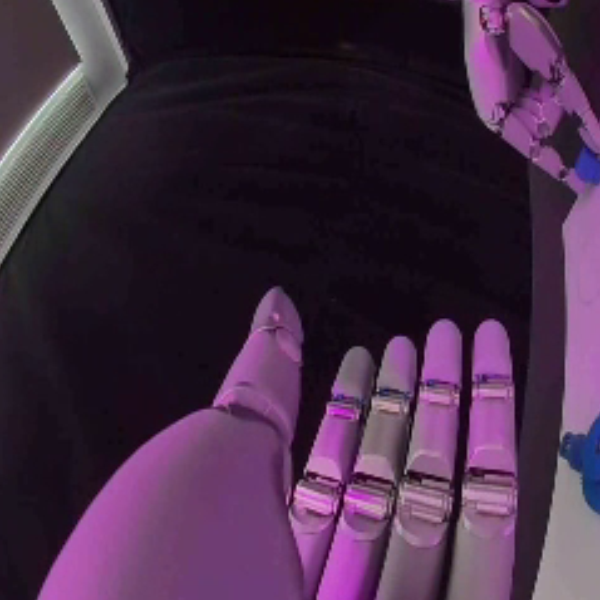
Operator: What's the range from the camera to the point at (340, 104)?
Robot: approximately 934 mm
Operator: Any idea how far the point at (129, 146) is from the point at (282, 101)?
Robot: approximately 513 mm
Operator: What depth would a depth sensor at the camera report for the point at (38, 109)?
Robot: approximately 1033 mm
